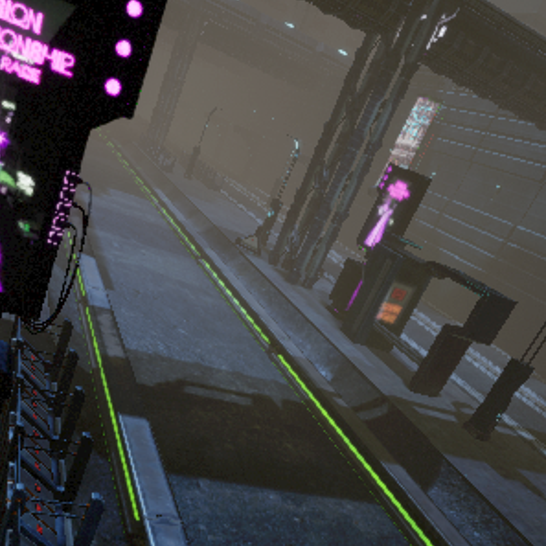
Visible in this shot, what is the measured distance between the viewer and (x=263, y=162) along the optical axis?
67554 millimetres

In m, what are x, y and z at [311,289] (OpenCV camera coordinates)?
(1.64, 0.97, 27.99)

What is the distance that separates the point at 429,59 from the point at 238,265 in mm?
11375

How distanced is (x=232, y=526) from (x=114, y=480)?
2.37 m

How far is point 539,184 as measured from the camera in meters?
35.2

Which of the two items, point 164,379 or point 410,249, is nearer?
point 164,379

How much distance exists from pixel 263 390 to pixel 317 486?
4.49m

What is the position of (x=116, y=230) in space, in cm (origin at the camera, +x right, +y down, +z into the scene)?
(-755, -187, 2825)

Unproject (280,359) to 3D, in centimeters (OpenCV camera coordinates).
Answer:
(18, 299, 1976)

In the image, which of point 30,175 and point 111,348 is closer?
point 30,175

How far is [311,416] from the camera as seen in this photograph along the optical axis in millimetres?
16809

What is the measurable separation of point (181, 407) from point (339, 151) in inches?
701

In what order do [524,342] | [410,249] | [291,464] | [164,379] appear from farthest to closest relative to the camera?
[410,249], [524,342], [164,379], [291,464]

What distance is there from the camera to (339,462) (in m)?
14.7

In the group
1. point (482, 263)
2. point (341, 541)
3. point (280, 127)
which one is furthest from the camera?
point (280, 127)

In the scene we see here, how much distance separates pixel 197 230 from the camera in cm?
3444

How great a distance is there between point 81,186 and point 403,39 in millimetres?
18940

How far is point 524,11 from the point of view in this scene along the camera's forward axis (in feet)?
204

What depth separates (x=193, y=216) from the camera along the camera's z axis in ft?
120

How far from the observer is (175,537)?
8.27 m

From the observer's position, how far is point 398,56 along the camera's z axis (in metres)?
25.4

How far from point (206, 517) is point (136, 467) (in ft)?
5.79
